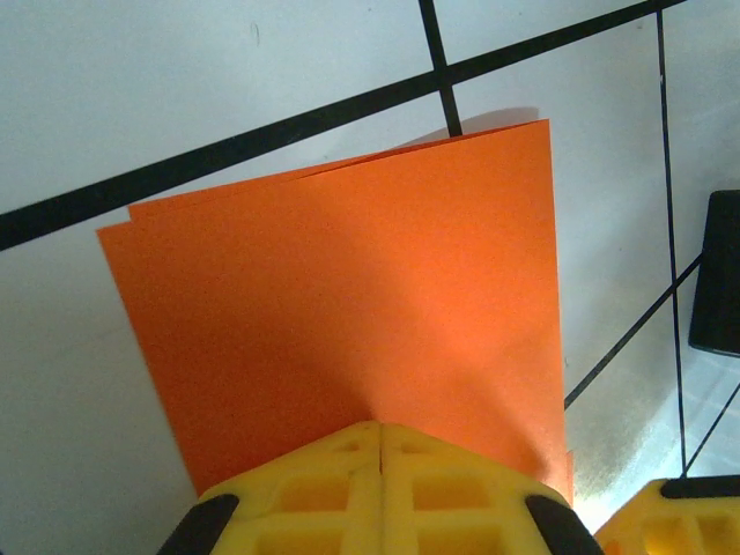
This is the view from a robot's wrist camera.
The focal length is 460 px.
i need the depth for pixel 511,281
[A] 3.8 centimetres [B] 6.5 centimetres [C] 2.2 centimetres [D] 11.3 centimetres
[D]
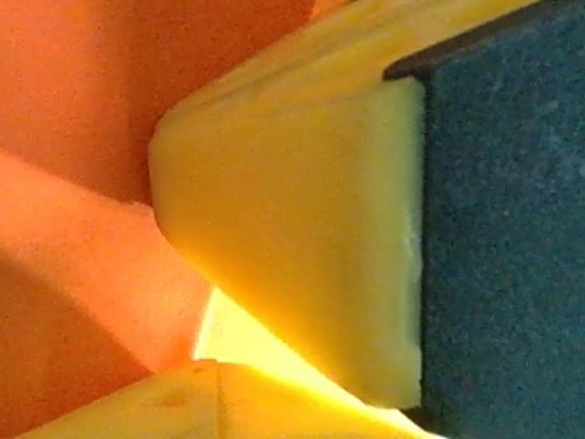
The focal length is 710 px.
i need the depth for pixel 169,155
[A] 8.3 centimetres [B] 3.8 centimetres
[A]
